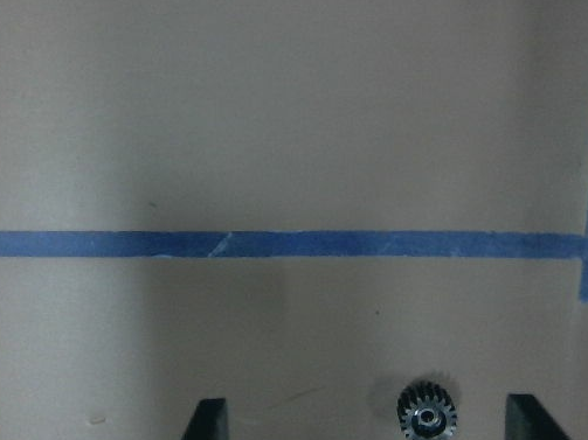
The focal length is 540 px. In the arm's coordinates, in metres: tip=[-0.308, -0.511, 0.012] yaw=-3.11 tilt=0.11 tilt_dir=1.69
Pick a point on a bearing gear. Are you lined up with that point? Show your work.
Bearing gear: pixel (427, 412)
Where the gripper would land: (357, 368)
Gap right in the picture ≈ 0.024 m
Gap up in the picture ≈ -0.018 m
Picture right, in the arm's axes = (cos(yaw), sin(yaw)) = (cos(-3.11), sin(-3.11)) = (-1.000, -0.032)
Picture up, in the arm's axes = (-sin(yaw), cos(yaw)) = (0.032, -1.000)
Move = gap right × picture right + gap up × picture up = 0.024 × (-1.000, -0.032) + (-0.018) × (0.032, -1.000) = (-0.025, 0.017) m
Goal = tip + move = (-0.308, -0.511) + (-0.025, 0.017) = (-0.333, -0.494) m
Distance to move = √((-0.025)² + 0.017²) = 0.030 m
Lined up (within 0.02 m)? 0.030 ≥ 0.02, so no
